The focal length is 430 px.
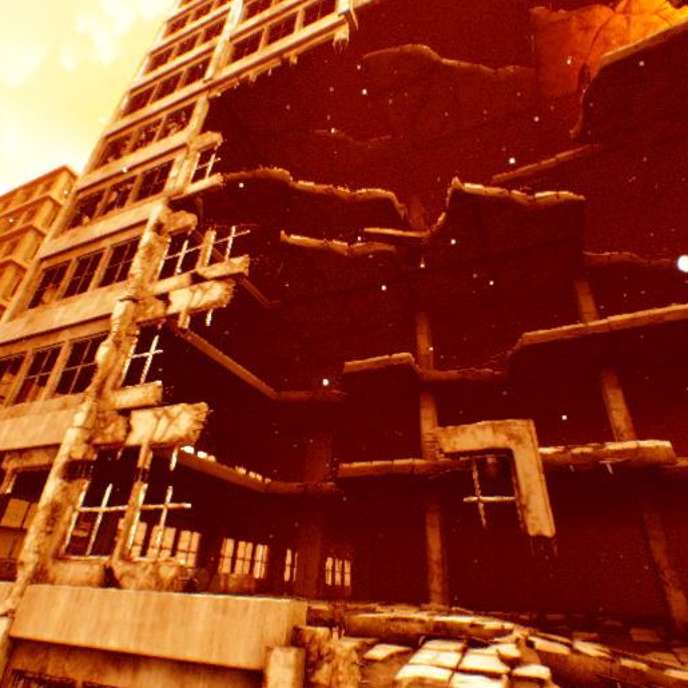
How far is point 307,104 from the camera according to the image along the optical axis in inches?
582

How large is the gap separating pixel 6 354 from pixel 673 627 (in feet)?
54.5

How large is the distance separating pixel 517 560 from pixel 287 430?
10.4 meters

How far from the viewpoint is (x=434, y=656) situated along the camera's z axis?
5.06m

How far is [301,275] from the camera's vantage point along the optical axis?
13.5 metres

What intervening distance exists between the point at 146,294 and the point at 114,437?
3.40 metres

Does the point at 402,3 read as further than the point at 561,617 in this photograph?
Yes

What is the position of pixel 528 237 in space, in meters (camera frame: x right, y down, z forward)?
(5.04, -2.93, 11.61)

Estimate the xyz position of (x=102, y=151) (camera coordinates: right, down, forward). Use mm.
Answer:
(-8915, -7096, 15585)

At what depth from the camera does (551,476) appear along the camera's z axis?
1013 cm

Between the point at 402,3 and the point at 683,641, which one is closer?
the point at 683,641

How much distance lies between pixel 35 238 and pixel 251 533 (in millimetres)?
24994

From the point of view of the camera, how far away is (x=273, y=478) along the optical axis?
73.1 feet

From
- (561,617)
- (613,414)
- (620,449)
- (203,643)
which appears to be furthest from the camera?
(613,414)

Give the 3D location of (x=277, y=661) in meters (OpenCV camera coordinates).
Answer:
(-0.73, 3.49, 4.79)

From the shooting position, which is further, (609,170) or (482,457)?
(609,170)

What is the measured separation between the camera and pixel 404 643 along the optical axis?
5.74 meters

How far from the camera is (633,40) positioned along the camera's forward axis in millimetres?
12590

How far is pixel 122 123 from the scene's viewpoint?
15.8 meters

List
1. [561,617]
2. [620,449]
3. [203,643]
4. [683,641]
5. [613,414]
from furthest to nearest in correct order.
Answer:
1. [613,414]
2. [561,617]
3. [683,641]
4. [620,449]
5. [203,643]

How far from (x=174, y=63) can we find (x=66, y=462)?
16061 mm

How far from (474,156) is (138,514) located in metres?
15.9

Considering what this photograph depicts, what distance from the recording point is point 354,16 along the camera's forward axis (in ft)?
41.4
